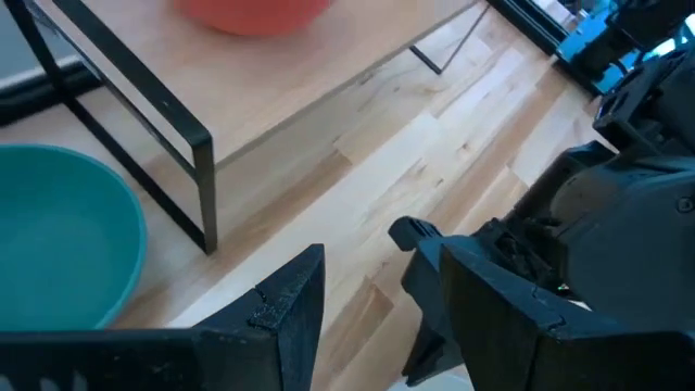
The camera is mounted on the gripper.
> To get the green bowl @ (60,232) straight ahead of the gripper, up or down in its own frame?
down
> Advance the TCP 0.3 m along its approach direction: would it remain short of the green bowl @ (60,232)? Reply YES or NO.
NO.
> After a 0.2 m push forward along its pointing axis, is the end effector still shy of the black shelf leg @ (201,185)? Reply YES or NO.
NO.
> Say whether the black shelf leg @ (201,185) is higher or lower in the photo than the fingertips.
Higher.
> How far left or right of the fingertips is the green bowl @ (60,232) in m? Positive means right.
-0.244
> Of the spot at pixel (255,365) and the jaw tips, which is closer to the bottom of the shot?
The spot at pixel (255,365).
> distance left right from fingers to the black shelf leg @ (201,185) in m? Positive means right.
-0.095
